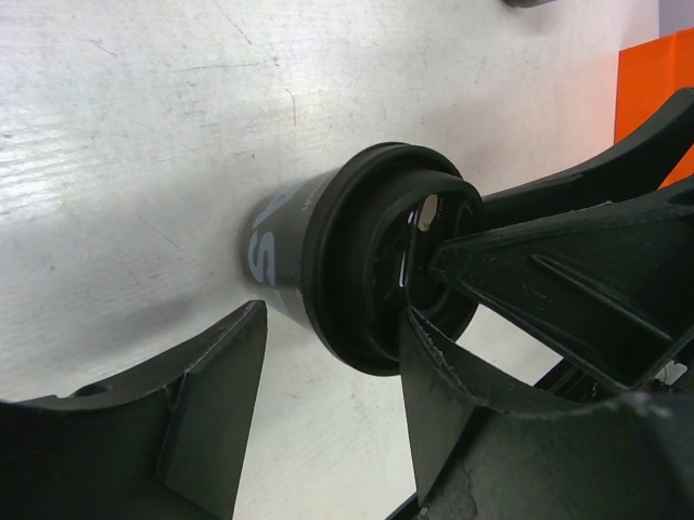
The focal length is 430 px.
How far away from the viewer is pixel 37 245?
173 millimetres

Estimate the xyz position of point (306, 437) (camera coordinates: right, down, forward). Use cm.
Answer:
(-2.3, 10.5, 26.1)

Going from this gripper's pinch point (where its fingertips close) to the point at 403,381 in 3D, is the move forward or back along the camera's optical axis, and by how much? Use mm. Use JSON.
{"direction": "back", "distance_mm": 19}

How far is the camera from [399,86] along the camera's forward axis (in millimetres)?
282

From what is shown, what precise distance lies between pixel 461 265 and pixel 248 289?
12.2 cm

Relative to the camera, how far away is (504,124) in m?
0.354

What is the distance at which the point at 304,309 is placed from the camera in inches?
5.94

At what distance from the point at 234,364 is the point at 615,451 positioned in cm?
9.1

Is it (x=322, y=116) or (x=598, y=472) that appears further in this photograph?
(x=322, y=116)

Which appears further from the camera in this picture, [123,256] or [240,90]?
[240,90]

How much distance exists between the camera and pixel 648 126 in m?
0.176

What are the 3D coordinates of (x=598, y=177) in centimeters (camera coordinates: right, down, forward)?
(10.6, -3.7, 17.8)

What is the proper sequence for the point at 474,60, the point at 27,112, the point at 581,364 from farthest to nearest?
1. the point at 474,60
2. the point at 27,112
3. the point at 581,364

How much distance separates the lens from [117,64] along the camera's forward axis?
18.5cm

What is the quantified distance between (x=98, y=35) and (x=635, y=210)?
0.216m

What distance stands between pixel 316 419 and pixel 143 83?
0.206m

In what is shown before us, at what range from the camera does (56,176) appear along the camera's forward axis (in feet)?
0.574

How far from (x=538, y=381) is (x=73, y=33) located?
44.8cm

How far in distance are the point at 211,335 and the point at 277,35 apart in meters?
0.184

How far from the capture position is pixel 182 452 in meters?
0.077

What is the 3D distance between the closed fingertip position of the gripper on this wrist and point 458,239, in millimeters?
53

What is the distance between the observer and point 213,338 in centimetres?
10.6

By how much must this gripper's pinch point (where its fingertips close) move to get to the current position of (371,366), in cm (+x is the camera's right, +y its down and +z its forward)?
(1.5, 2.0, 0.6)

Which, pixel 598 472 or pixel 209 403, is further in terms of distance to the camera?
pixel 209 403

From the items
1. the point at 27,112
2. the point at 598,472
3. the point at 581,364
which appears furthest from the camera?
the point at 27,112

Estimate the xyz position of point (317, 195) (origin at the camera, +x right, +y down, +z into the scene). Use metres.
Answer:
(-0.010, -0.025, 0.156)

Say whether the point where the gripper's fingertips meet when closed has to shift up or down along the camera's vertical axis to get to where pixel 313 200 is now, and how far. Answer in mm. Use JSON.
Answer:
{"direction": "up", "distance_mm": 41}
